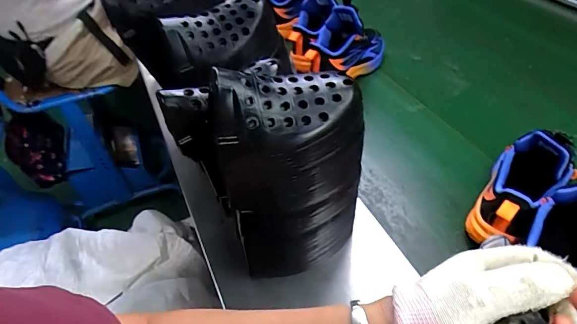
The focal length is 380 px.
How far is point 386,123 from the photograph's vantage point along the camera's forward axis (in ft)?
2.29

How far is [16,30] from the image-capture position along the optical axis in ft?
3.27

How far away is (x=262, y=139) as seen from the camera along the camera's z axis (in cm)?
35.6

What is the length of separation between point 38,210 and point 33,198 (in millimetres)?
61

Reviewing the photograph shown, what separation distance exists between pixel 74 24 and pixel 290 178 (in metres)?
1.01

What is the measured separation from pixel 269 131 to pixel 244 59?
208 mm

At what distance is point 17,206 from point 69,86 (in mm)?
535

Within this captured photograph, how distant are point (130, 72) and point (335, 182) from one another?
0.98m

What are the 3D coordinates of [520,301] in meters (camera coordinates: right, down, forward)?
(0.130, 0.078, 0.211)

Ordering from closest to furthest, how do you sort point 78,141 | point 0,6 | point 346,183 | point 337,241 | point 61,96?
point 346,183 < point 337,241 < point 0,6 < point 61,96 < point 78,141

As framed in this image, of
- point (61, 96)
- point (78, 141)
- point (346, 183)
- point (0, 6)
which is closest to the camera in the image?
point (346, 183)

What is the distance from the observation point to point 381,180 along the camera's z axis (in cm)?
61.4

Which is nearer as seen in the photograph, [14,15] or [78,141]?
[14,15]

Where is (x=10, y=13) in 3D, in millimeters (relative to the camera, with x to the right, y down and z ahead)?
(-722, -387, 979)

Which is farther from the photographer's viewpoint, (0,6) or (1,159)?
(1,159)

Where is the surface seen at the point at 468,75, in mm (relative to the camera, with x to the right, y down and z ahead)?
(380, -182, 795)

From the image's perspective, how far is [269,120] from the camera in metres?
0.35

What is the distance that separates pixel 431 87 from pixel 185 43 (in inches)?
20.16

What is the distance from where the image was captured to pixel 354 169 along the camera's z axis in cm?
42.6

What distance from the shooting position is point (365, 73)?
81.4 cm

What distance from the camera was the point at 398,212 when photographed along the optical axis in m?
0.57

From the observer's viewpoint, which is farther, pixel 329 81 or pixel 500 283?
pixel 329 81

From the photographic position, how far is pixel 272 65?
43.9 centimetres
